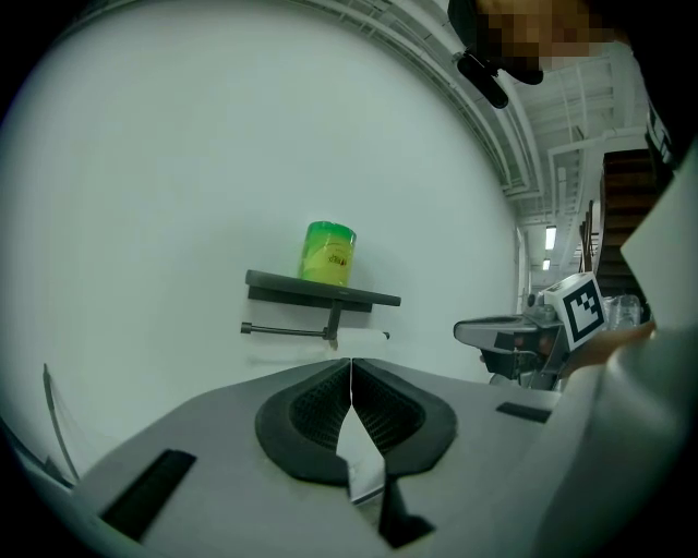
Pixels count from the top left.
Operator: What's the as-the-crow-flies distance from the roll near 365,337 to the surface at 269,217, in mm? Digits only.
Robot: 287
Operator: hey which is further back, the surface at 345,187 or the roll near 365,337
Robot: surface at 345,187
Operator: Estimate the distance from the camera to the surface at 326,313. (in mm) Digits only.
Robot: 348
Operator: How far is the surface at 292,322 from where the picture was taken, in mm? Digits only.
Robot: 312
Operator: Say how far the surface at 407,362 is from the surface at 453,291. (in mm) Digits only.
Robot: 357
